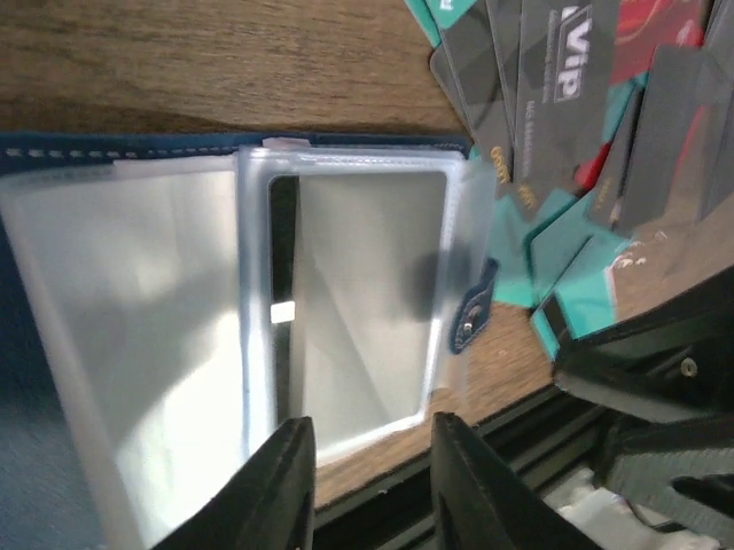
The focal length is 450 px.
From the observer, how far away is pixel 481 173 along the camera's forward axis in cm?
14.0

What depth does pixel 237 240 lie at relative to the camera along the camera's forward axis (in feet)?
0.347

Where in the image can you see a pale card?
(367, 298)

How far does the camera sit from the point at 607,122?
0.195 meters

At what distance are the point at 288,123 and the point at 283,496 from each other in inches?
3.44

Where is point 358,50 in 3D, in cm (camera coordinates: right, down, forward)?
(-0.4, -6.0, 11.8)

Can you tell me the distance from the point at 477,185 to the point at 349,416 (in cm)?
8.4

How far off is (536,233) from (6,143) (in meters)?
0.178

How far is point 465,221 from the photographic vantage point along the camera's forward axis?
0.468 ft

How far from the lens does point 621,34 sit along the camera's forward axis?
0.176m

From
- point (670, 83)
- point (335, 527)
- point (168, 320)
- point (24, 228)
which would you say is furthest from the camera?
point (670, 83)

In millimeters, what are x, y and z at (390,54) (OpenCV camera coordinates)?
(5, -62, 124)

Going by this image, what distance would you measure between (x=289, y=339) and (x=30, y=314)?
0.058m

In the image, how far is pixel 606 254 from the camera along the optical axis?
0.775ft

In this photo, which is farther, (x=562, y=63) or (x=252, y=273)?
(x=562, y=63)

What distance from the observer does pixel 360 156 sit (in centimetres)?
11.6

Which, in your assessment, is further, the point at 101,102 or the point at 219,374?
the point at 219,374

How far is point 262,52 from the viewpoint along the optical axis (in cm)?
10.4
